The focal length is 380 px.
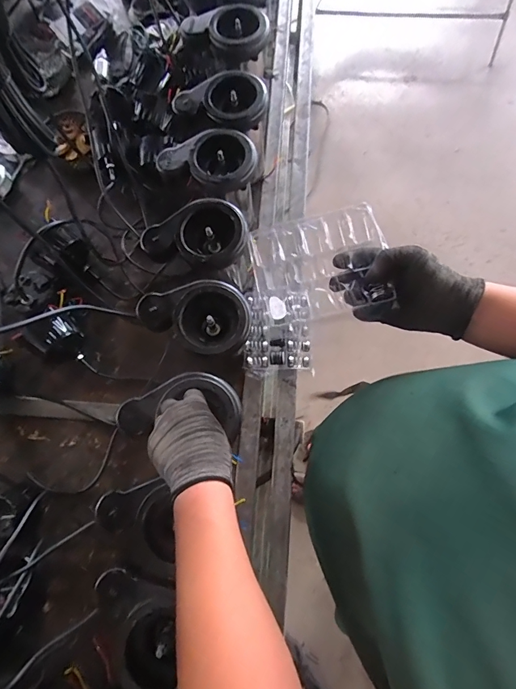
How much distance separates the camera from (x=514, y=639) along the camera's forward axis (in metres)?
0.192

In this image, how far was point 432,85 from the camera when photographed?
2.110 metres

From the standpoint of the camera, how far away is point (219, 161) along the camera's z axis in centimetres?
67.7

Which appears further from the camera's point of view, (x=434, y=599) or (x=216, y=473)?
(x=216, y=473)

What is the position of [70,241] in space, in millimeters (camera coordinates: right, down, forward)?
(-368, -202, 754)

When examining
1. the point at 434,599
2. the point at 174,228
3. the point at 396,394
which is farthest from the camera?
the point at 174,228

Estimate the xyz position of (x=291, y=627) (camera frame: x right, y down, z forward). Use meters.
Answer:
(0.113, 0.944, 1.281)

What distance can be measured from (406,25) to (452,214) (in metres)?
1.161

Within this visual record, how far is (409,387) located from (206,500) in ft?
0.787

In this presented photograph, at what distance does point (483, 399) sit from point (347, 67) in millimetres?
2296

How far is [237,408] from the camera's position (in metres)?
0.549

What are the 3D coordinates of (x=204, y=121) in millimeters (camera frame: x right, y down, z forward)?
(-98, -411, 707)

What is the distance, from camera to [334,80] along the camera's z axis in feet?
6.808

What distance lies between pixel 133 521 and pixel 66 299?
1.463ft

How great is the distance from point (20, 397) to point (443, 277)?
2.478 ft

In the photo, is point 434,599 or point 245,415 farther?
point 245,415

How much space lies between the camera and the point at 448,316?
0.444m

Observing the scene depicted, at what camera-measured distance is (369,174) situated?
1799 mm

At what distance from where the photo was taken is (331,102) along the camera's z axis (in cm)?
202.2

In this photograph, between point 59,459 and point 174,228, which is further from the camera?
point 59,459

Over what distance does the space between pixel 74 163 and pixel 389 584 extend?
976mm

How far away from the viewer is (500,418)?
0.290 metres

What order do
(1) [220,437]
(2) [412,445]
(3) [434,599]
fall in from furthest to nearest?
(1) [220,437] > (2) [412,445] > (3) [434,599]
